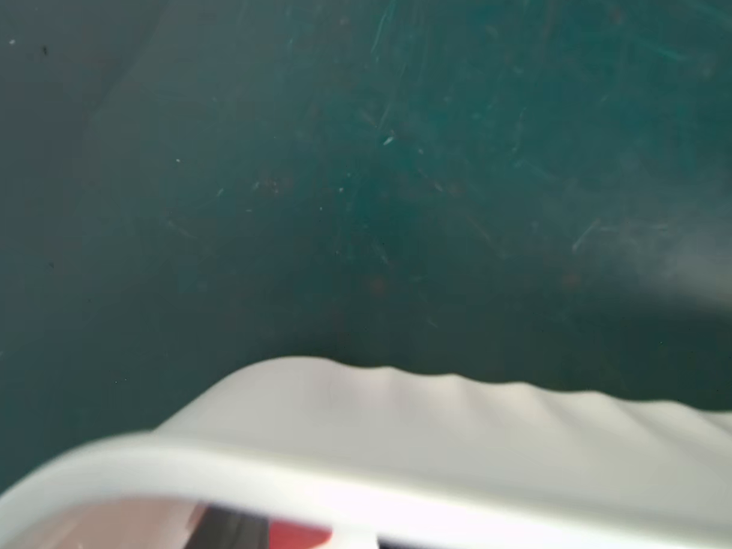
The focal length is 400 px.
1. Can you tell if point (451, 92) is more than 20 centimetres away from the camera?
no
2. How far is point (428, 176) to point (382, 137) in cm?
About 1.5 centimetres, straight-line.
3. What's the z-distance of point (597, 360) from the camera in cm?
About 10.5 centimetres.
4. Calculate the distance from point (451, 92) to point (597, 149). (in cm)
Approximately 3.6 centimetres.
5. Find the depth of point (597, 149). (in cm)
It's about 9.8 centimetres away.
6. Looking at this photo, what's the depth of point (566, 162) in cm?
Maybe 9.8 centimetres.
